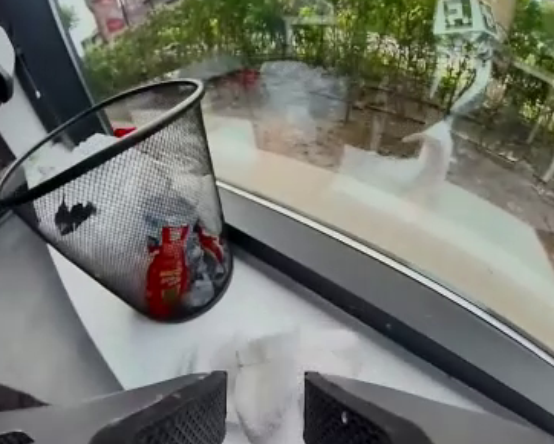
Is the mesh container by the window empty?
No, it has rubbish in it.

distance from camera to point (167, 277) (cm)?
23.9

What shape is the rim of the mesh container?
Round

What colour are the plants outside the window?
Green

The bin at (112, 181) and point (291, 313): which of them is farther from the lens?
point (291, 313)

